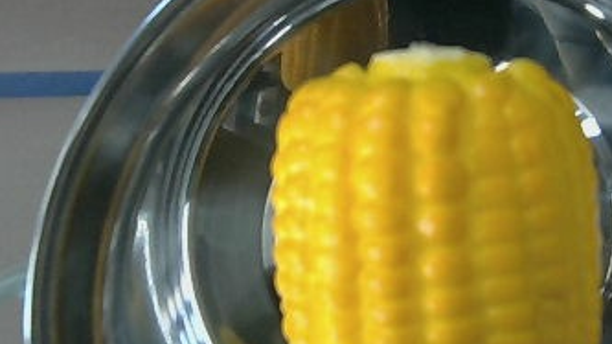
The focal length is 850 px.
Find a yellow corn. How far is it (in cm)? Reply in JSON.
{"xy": [438, 236], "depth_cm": 11.5}
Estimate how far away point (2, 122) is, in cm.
33.3
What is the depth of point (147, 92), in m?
0.211
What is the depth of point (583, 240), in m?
0.126
